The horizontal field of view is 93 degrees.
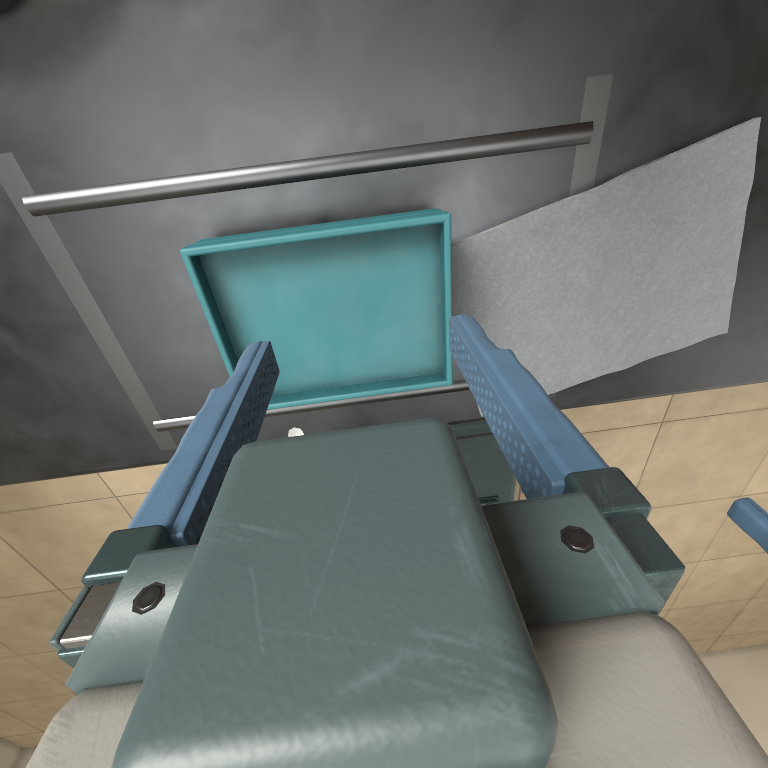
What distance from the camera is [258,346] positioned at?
0.156 meters

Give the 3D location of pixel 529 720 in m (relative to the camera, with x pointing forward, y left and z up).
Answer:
(0.024, -0.010, -0.022)

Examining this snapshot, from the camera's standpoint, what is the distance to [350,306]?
24.8cm

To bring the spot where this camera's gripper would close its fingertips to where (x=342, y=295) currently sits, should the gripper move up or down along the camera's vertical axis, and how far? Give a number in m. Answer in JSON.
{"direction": "up", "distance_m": 0.042}

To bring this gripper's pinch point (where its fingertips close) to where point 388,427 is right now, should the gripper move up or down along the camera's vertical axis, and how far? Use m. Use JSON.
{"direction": "down", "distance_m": 0.024}

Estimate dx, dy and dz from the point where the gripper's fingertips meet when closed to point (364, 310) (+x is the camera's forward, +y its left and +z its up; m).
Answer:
(0.083, 0.003, 0.033)

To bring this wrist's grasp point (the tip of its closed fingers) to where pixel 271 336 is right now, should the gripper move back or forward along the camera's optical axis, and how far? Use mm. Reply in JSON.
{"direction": "forward", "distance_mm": 88}

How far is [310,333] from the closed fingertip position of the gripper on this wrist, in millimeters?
100

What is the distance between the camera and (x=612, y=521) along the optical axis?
70 mm

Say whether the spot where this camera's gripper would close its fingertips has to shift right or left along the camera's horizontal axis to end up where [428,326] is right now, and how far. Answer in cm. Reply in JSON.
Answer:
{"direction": "right", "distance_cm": 4.2}

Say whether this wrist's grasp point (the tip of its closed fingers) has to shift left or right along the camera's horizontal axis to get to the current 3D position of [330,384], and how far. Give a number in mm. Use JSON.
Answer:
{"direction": "left", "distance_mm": 32}

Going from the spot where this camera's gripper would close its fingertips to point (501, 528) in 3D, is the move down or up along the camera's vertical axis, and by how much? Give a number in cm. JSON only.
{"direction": "down", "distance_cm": 4.2}

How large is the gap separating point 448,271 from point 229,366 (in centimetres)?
16.1

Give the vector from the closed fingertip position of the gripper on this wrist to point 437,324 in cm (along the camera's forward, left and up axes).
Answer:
(9.3, -4.9, 2.5)

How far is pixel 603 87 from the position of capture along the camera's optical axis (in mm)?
218

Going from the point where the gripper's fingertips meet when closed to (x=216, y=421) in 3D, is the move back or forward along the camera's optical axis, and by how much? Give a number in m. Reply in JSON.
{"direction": "back", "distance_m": 0.056}

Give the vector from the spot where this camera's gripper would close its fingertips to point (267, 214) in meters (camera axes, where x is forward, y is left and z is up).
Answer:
(0.073, 0.068, 0.095)

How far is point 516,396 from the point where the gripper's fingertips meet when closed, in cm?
8.2

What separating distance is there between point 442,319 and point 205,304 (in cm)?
15.6

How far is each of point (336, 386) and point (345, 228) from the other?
118 millimetres
